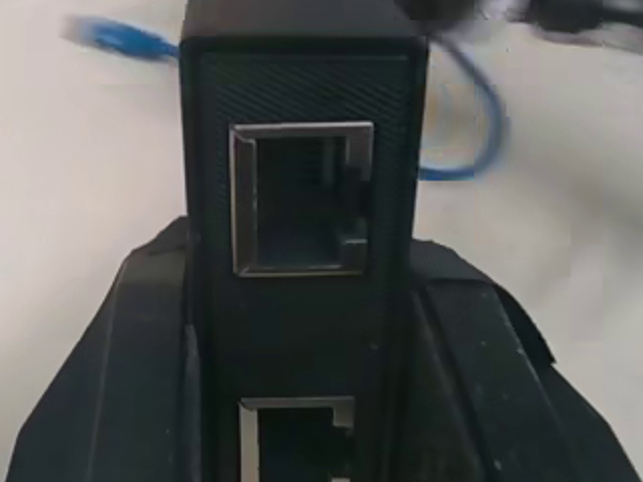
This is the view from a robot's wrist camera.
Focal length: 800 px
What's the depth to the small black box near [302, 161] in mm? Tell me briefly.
Roughly 71 millimeters.
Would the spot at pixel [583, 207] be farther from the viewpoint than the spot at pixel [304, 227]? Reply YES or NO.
YES
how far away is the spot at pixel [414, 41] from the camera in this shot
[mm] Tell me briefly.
Close to 69 millimeters.
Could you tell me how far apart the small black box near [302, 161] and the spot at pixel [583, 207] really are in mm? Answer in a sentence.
I'd say 359 millimeters.
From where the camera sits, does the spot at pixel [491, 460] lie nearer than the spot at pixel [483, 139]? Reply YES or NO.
YES
